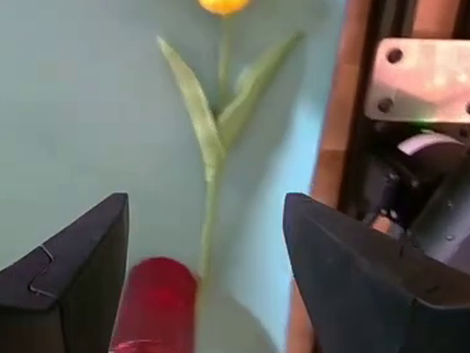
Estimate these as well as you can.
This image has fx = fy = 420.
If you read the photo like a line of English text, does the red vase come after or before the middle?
before
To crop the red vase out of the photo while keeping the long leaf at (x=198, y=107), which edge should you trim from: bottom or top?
bottom
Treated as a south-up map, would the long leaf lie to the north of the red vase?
no
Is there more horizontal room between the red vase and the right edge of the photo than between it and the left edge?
yes
